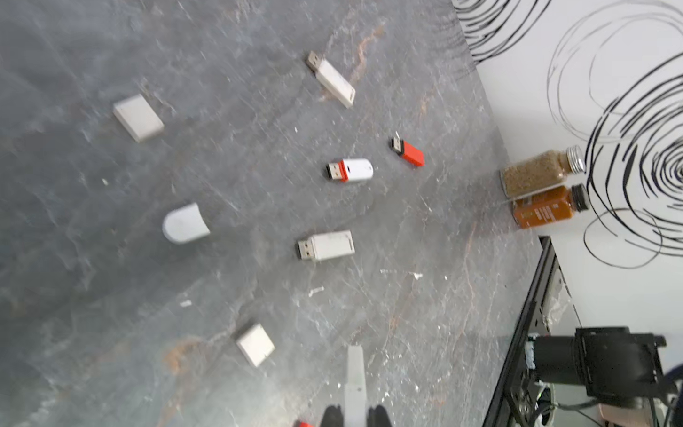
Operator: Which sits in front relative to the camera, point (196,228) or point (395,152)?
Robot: point (196,228)
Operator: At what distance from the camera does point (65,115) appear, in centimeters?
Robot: 16.7 cm
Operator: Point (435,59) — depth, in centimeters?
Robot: 48.3 cm
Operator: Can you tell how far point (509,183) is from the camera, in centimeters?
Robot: 54.6 cm
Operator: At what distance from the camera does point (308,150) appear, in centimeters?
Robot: 27.0 cm
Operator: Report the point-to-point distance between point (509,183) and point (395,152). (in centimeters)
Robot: 30.3 cm
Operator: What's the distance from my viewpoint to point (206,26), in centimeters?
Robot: 23.5 cm
